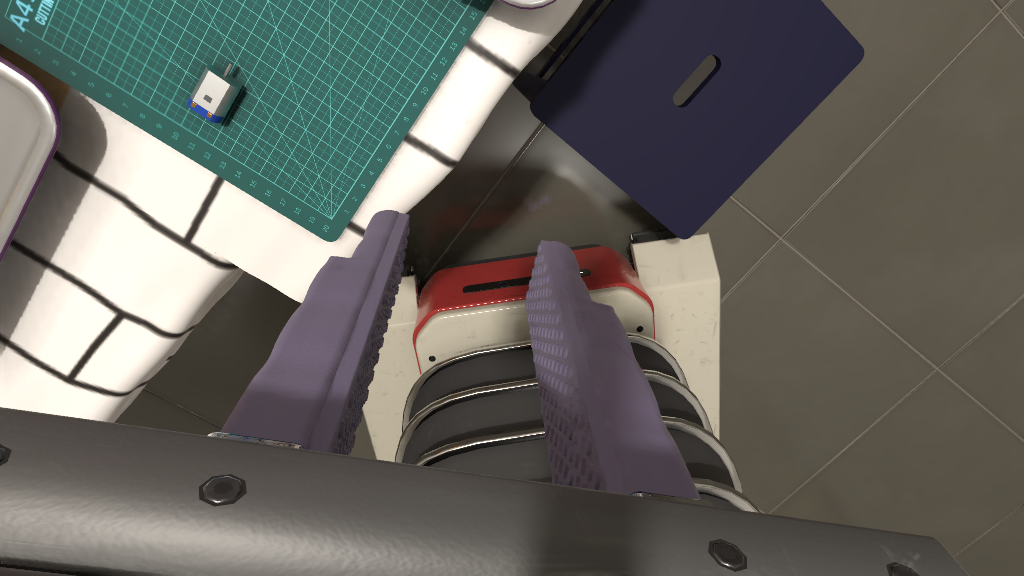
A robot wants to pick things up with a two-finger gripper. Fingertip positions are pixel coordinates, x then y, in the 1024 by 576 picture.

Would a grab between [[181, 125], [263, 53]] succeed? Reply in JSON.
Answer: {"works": true}

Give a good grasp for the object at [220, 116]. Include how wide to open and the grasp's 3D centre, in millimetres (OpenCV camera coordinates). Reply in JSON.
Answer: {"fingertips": [[186, 65], [255, 109]], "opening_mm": 42, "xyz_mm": [-166, -114, 357]}

